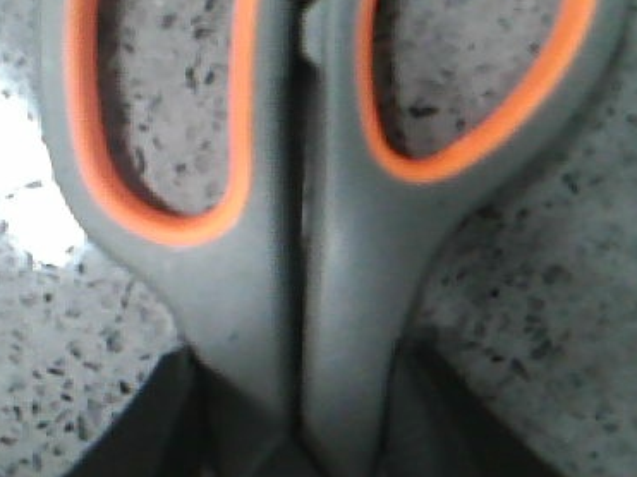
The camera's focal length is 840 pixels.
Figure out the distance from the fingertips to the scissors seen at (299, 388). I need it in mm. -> Approx. 4mm.
